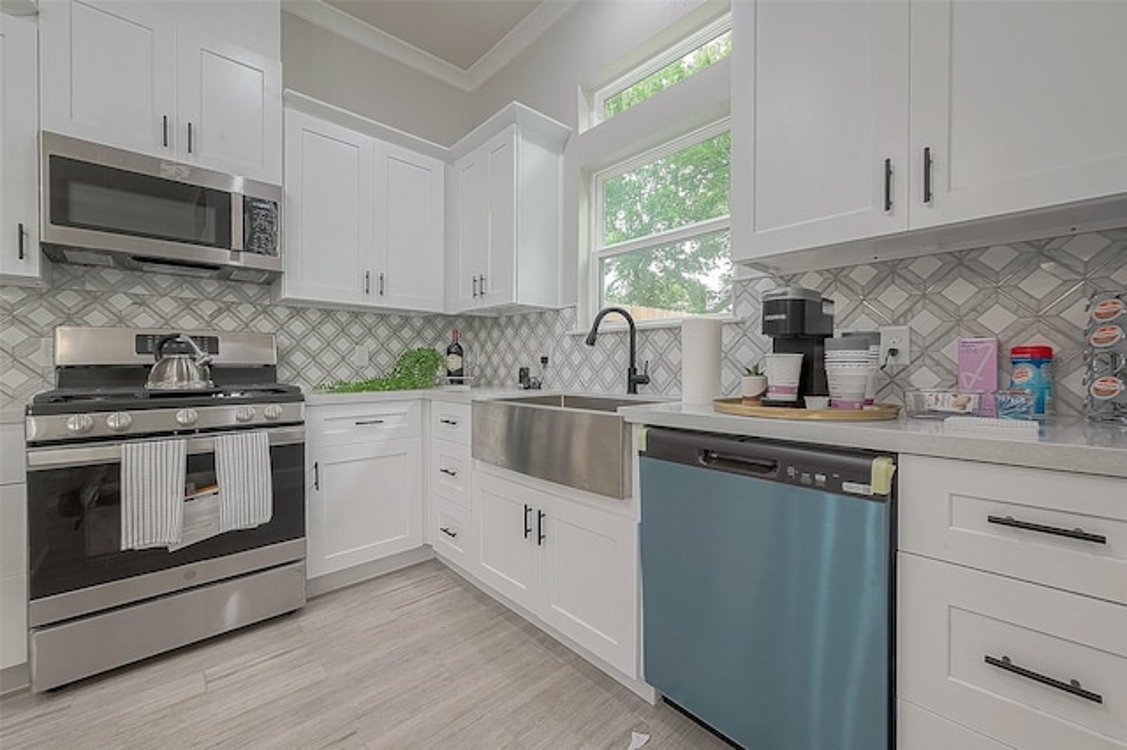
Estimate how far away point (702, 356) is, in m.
1.753
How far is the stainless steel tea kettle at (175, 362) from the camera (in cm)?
204.9
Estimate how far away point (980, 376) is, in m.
1.354
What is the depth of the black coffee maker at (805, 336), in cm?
142.7
